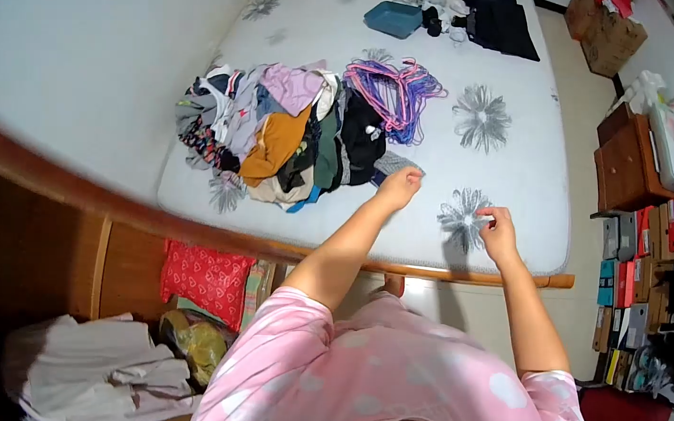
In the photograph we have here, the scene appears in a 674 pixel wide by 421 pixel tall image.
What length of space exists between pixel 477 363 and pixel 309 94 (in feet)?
2.604

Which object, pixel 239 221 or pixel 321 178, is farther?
pixel 239 221

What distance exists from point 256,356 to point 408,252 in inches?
28.89

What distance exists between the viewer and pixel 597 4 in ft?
3.278

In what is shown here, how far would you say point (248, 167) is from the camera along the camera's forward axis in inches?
40.92

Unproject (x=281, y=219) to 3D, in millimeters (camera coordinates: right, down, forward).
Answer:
(-206, 35, 1074)

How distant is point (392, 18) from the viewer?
47.59 inches

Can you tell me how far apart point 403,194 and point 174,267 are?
1.219 metres

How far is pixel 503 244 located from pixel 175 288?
4.666 feet

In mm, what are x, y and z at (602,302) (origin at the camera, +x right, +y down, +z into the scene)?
(1394, 535, 1016)

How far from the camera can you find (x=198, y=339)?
116.4 centimetres

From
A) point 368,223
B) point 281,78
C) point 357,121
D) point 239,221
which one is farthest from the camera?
point 239,221

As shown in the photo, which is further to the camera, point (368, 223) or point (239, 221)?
point (239, 221)

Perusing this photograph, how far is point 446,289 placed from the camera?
1.347m

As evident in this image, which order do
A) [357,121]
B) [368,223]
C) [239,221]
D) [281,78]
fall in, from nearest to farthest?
[368,223] → [281,78] → [357,121] → [239,221]

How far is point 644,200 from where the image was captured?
82.8cm

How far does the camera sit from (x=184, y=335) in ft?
3.841

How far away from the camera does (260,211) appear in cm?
108.4

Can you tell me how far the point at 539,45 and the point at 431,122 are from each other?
77.3 centimetres

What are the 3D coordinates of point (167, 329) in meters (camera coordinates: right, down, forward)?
(-0.871, 0.605, 1.202)

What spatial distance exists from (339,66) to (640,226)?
5.561 feet

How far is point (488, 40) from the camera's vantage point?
1.052 metres
